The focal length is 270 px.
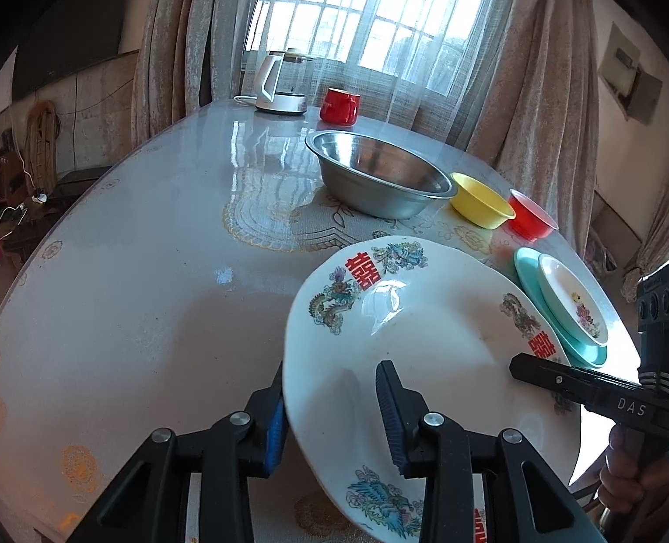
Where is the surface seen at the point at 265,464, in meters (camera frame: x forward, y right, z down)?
(0.060, -0.020, 0.054)

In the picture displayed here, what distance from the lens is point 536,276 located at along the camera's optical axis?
274 millimetres

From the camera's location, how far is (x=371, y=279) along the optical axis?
0.16 metres

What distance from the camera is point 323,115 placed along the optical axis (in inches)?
22.54

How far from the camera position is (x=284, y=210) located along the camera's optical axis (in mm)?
246

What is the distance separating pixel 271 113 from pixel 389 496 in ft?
2.31

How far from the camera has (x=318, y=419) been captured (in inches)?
3.45

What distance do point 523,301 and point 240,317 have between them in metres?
0.21

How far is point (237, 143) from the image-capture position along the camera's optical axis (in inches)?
14.41

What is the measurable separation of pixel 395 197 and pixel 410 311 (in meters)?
0.12

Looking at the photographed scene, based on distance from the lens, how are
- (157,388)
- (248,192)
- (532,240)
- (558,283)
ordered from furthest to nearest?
(532,240) > (558,283) > (248,192) > (157,388)

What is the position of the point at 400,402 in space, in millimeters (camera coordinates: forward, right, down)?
(84, 23, 46)

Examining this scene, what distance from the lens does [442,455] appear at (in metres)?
0.06

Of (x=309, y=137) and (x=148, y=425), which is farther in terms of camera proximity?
(x=309, y=137)

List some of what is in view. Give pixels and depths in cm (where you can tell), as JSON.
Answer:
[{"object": "white kettle", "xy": [281, 83]}, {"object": "teal plate", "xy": [535, 292], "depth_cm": 23.5}, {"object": "yellow bowl", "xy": [481, 201]}, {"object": "red cup", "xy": [339, 106], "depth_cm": 54.4}, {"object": "white floral plate", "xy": [574, 301]}, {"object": "red bowl", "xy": [530, 214], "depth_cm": 35.2}]

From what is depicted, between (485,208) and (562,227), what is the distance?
4.178 ft

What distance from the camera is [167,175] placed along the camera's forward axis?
0.26m

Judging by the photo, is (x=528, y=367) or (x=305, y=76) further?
(x=305, y=76)
